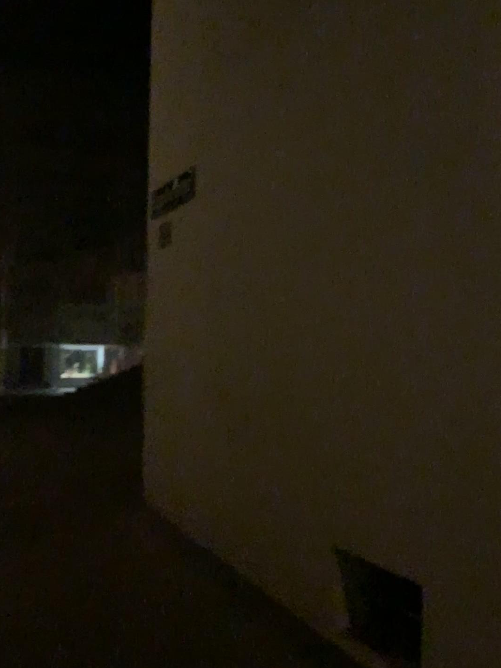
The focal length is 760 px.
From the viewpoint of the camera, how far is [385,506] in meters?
2.97

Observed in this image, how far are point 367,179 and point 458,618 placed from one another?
1.73 m

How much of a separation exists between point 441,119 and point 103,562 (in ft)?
11.1

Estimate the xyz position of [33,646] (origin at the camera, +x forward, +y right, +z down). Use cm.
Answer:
(353, -100, 144)

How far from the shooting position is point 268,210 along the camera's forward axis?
402 cm

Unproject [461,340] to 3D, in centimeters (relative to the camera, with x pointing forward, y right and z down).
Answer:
(256, 72, 2)

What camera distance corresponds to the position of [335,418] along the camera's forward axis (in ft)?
10.9

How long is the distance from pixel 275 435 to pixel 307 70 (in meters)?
1.81

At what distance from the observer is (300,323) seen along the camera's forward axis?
3.65m

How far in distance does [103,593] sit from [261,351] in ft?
5.24

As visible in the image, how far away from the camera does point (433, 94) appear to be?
2.73m

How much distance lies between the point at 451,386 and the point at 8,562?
129 inches

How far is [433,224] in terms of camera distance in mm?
2719

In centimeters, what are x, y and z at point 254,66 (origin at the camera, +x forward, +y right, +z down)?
(425, 3, -150)

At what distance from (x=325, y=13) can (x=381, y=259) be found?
4.24 feet

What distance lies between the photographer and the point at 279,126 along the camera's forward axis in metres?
3.94

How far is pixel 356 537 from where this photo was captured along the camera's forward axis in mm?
3175

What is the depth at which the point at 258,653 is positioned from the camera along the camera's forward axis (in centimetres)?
344
